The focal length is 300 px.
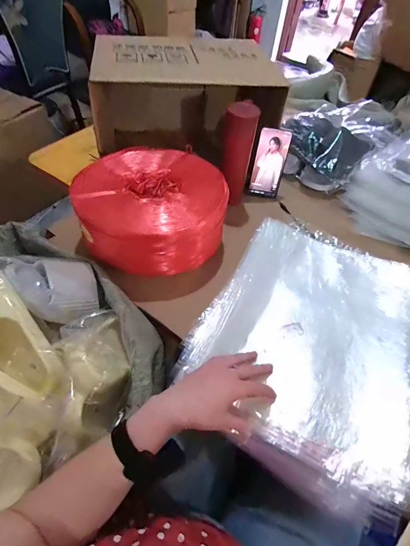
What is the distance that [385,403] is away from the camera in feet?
1.397

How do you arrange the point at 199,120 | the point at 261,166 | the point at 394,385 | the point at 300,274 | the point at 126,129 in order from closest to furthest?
the point at 394,385, the point at 300,274, the point at 261,166, the point at 126,129, the point at 199,120

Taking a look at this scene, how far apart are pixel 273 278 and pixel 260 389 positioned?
207 millimetres

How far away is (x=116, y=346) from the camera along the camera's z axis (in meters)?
0.470

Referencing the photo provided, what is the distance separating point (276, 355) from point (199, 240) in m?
0.251

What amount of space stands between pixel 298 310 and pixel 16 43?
70.91 inches

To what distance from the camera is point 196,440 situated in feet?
1.671

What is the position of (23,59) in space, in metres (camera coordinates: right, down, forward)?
(-0.898, -1.062, 1.491)

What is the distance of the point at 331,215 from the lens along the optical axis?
2.473 feet

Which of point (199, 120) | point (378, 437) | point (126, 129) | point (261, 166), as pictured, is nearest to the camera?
point (378, 437)

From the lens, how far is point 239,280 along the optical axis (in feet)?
1.806

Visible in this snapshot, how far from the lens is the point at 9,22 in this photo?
1.347 meters

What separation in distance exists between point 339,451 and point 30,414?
0.416 m

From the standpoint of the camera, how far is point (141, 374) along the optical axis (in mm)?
433

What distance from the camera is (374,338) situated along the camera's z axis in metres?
0.500

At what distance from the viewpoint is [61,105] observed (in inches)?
74.44

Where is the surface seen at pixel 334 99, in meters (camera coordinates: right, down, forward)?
(0.604, -0.810, 1.402)

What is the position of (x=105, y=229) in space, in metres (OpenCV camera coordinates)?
(-0.185, -0.081, 0.557)

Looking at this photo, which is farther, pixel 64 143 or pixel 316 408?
pixel 64 143

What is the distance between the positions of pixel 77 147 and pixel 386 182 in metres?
0.861

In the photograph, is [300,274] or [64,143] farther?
[64,143]

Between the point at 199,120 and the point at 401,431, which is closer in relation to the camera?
the point at 401,431

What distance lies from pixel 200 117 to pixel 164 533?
3.172ft
